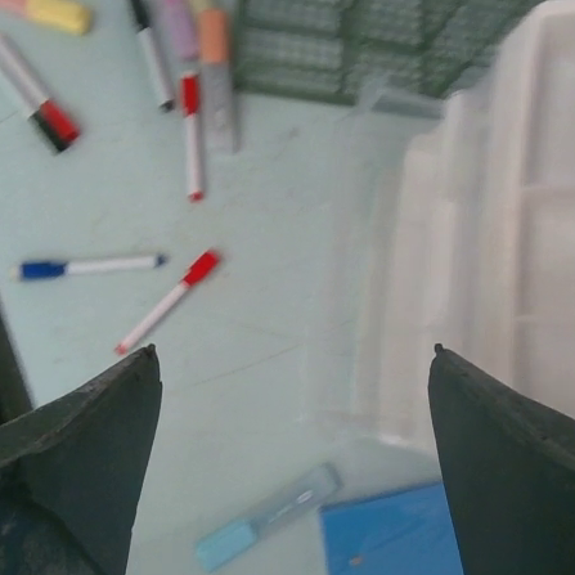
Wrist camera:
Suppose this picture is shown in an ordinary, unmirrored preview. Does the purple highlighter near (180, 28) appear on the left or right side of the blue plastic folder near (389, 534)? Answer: Left.
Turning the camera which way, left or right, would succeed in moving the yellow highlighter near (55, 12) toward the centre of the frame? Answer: Left.
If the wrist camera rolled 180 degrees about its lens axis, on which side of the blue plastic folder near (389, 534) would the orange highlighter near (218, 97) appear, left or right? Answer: Right.
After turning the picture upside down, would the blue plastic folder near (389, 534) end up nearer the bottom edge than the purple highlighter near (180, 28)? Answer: No.
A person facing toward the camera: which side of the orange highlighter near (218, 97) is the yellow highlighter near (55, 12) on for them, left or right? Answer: Right.
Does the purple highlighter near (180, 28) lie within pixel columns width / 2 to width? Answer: No.
